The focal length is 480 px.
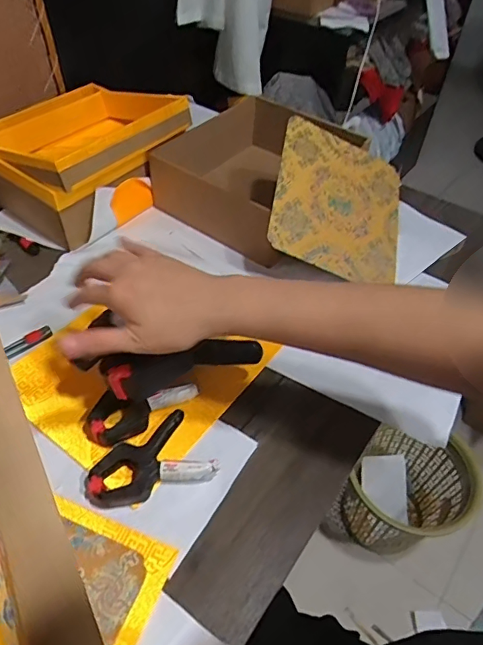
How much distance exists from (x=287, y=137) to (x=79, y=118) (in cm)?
36.7

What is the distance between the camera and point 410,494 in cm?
117.2

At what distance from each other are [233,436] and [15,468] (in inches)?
10.80

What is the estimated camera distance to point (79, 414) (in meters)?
0.51

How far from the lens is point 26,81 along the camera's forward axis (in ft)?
2.51

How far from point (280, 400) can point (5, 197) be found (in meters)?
0.51

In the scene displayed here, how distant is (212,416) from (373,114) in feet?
4.58

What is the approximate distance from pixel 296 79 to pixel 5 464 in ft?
3.81

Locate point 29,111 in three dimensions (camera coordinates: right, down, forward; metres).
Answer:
(-0.338, -0.336, 0.773)

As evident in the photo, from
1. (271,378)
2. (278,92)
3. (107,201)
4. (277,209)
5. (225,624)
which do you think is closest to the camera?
(225,624)

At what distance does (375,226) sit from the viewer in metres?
0.66

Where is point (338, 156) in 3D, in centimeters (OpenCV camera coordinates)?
(13.7, -23.3, 68.2)

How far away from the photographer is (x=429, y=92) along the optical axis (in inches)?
70.98

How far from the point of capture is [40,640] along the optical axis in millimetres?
216

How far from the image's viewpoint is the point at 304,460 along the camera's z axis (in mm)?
473

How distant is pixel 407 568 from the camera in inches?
42.48

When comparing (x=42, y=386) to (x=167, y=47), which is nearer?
(x=42, y=386)

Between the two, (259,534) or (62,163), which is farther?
(62,163)

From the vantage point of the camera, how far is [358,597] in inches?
43.29

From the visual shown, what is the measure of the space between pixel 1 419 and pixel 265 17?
45.47 inches

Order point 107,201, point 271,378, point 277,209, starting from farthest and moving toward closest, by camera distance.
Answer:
1. point 107,201
2. point 277,209
3. point 271,378

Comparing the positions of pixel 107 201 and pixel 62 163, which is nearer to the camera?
pixel 62 163

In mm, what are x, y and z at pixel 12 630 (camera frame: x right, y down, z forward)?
(-90, 120, 190)
